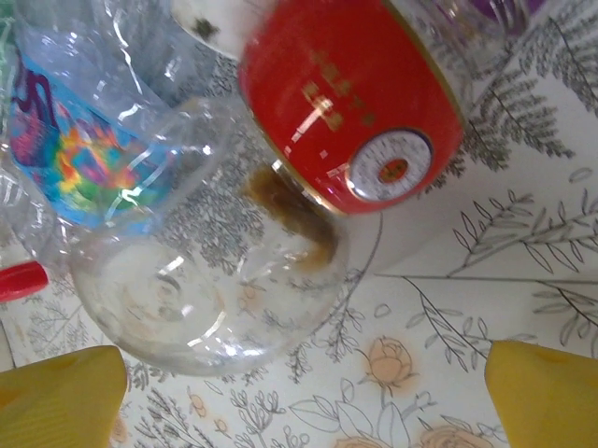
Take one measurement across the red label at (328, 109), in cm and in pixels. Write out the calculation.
Actual size ~ 3.3 cm
Edges: (274, 146), (423, 47)
Apparent size = sqrt((423 - 274)**2 + (146 - 47)**2) = 179 px
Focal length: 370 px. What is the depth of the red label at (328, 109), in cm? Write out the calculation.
Distance = focal length * actual size / apparent size = 370 * 3.3 / 179 = 6.8 cm
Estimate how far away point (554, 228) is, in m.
0.096
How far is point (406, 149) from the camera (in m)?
0.071
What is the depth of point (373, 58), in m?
0.066
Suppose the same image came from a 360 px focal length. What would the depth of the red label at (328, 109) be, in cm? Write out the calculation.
Distance = focal length * actual size / apparent size = 360 * 3.3 / 179 = 6.6 cm
